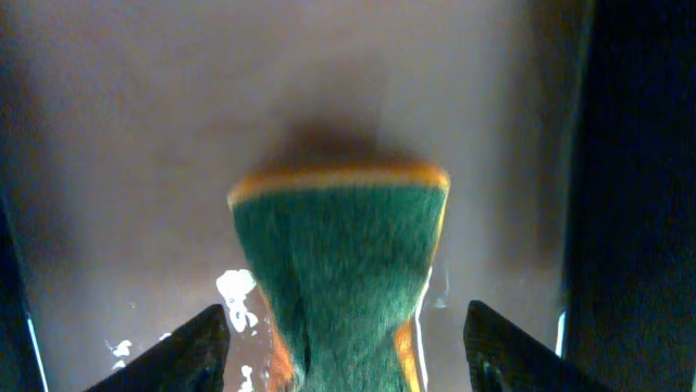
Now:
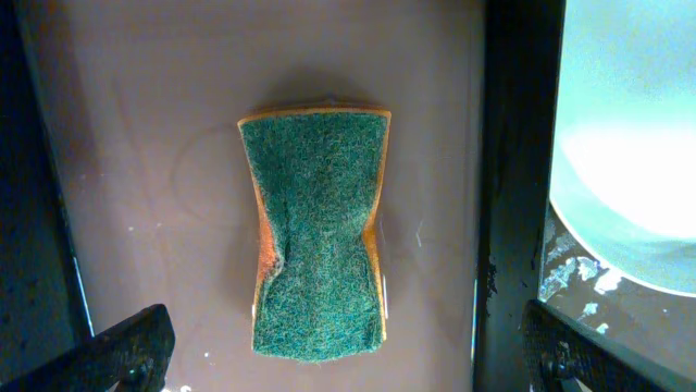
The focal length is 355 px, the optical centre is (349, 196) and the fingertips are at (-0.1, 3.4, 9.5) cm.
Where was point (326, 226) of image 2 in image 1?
[355, 348]
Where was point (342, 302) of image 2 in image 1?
out of view
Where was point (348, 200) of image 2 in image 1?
[386, 307]
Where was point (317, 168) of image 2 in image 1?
[342, 266]
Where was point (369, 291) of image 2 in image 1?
out of view
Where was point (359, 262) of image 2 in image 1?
[392, 379]
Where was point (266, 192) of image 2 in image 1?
[273, 293]
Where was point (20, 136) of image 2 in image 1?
out of view
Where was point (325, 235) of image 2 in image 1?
[355, 360]
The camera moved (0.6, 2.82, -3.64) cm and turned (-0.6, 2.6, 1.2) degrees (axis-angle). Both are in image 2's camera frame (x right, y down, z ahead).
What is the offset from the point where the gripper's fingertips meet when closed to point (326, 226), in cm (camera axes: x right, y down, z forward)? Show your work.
In image 1: (355, 348)
Lens distortion: small
With the camera's turn undone = (355, 348) rotated by (0.6, -2.6, -1.2) degrees = (342, 344)
Shift in y = 344 - 226 = 118 px
Pixels from centre = 344 - 196 = 148 px
Depth = (focal length × move down - pixels from centre × move ahead) / shift = (355 × 2.82 - 148 × (-3.64)) / 118 = (1001.1 - (-538.72)) / 118 = 1539.82 / 118 = 13.0 cm
Right of the camera = (x - centre x) × depth / focal length = (326 - 349) × 13.0 / 355 = -0.8 cm
Down from the camera = (y - centre y) × depth / focal length = (226 - 196) × 13.0 / 355 = 1.1 cm
From the fingertips = (right, down, depth) - fingertips = (-0.8, 1.1, 13.0) - (-0.1, 3.4, 9.5) = (-0.7, -2.3, 3.5) cm
If I closed now, would that point be between the fingertips? no
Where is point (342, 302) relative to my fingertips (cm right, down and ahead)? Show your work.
In image 1: out of view, so can't triangulate
Depth by eye ≈ 13.2 cm
Right of the camera = (x - centre x) × depth / focal length = (342 - 349) × 13.2 / 355 = -0.3 cm
Down from the camera = (y - centre y) × depth / focal length = (302 - 196) × 13.2 / 355 = 3.9 cm
From the fingertips = (right, down, depth) - fingertips = (-0.3, 3.9, 13.2) - (-0.1, 3.4, 9.5) = (-0.2, 0.5, 3.7) cm
If I closed now, would that point be between the fingertips? no
